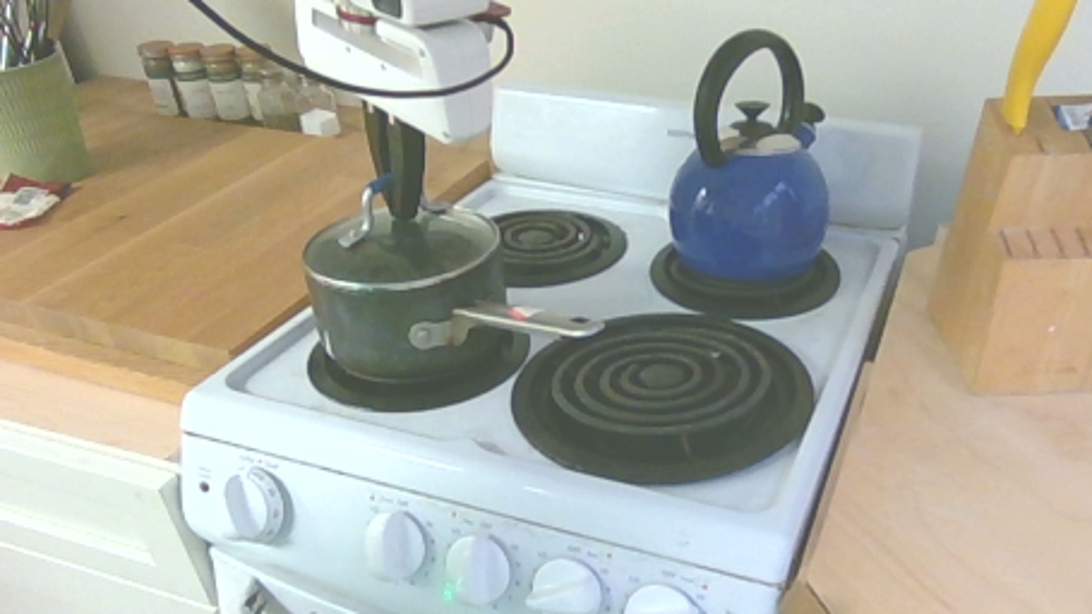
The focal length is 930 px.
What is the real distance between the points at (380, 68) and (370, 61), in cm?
1.2
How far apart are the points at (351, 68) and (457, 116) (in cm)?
12.1
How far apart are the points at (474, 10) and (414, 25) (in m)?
0.043
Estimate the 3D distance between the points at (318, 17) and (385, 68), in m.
0.090
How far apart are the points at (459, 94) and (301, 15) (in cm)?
18.4
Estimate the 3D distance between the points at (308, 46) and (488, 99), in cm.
18.3
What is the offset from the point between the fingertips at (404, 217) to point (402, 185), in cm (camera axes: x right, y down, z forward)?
0.7, -1.8, -3.2
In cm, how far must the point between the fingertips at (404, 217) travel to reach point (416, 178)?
4.0
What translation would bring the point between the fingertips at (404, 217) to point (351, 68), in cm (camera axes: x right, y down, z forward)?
-1.9, -9.6, -6.9
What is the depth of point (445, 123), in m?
0.616
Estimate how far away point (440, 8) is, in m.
0.582
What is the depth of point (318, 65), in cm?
70.8
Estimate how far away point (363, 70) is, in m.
0.665
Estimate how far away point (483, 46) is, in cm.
61.1
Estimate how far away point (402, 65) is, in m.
0.629
